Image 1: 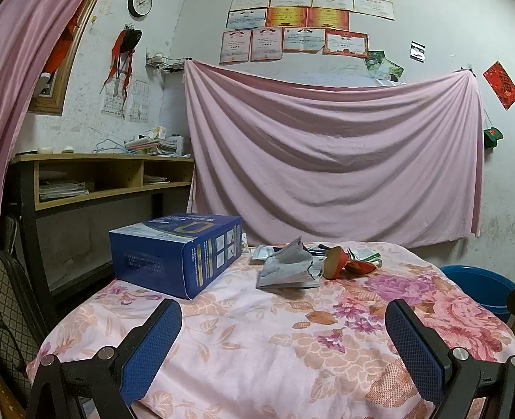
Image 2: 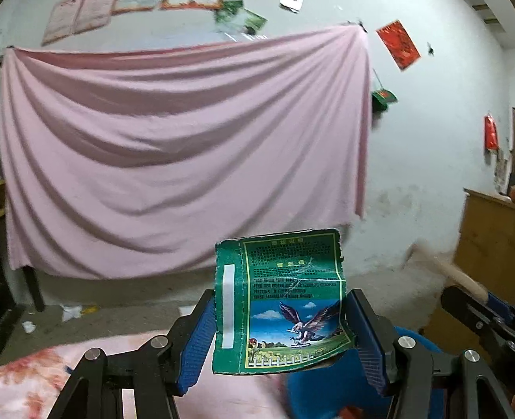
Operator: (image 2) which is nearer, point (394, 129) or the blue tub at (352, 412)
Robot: the blue tub at (352, 412)
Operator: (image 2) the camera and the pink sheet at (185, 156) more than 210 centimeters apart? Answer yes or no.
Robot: no
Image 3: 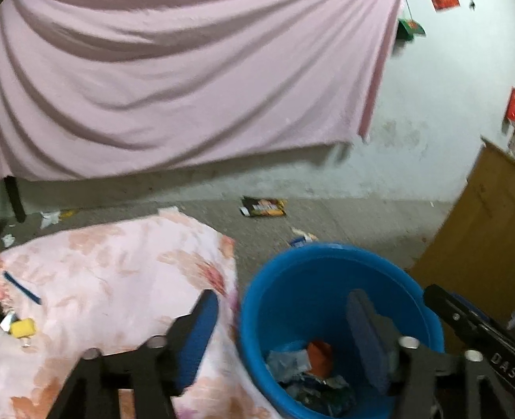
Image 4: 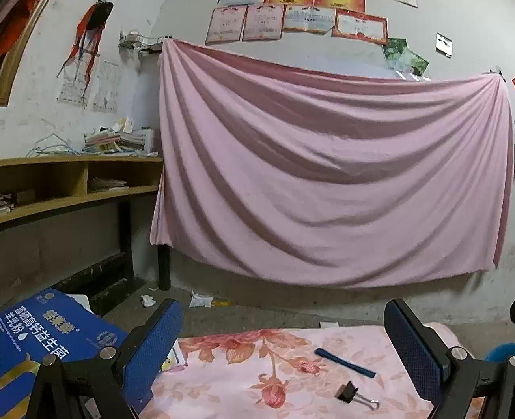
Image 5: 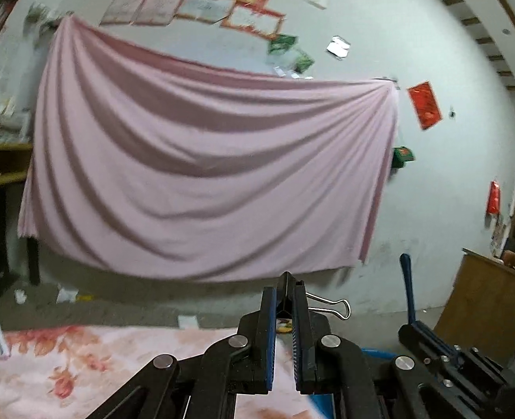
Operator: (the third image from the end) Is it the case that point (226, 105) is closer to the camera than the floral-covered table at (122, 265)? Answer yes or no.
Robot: no
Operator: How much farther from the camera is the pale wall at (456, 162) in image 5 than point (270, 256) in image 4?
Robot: 44.6 centimeters
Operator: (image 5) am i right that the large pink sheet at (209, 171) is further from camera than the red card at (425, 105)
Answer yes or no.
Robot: no
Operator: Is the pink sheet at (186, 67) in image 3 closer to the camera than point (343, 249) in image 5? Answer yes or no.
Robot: yes
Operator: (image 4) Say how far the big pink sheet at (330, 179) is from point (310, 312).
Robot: about 64.5 centimeters
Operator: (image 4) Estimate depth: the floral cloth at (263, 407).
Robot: about 15.8 centimeters
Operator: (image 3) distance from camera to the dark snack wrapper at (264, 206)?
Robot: about 117.7 centimeters
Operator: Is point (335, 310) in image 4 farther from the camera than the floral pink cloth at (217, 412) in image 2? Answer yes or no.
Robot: yes
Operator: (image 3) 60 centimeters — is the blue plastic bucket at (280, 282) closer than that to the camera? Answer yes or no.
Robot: yes
